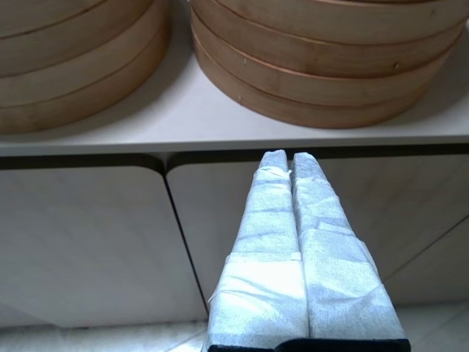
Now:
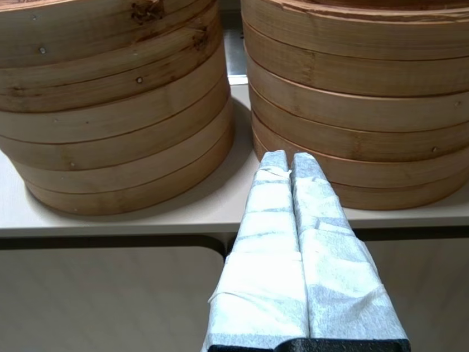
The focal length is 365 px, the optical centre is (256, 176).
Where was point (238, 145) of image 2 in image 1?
[176, 47]
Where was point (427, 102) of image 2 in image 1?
[398, 10]
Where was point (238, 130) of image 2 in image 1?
[174, 27]
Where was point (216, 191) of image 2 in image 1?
[150, 104]
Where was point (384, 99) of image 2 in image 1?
[349, 3]
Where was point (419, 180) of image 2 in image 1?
[375, 98]
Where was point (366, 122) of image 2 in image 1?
[325, 31]
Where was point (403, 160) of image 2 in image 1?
[362, 76]
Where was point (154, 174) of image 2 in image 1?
[71, 84]
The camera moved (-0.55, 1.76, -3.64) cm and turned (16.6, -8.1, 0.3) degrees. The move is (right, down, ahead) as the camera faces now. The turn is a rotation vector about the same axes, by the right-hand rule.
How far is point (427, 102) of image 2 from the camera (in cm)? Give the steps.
Match in image 1: (398, 10)
Lens distortion: small
Corrected for the turn = (398, 10) rotated by (-16.6, 8.1, -0.3) degrees = (445, 118)
Disparity in x = 445 - 427 = 18 px
Pixels from centre = 445 - 256 = 189 px
Depth = (focal length * move right - pixels from centre * move ahead) / disparity = (365 * (-0.55) - 189 * (-3.64)) / 18 = (-200.75 - (-687.96)) / 18 = 487.21 / 18 = 27.1 cm
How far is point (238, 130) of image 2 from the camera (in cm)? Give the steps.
Match in image 1: (174, 27)
Lens distortion: small
Corrected for the turn = (174, 27) rotated by (-16.6, 8.1, -0.3) degrees = (231, 142)
Disparity in y = 142 - 130 = 12 px
Pixels from centre = 142 - 176 = -34 px
Depth = (focal length * move down - pixels from centre * move ahead) / disparity = (365 * 1.76 - (-34) * (-3.64)) / 12 = (642.4 - 123.76) / 12 = 518.64 / 12 = 43.2 cm
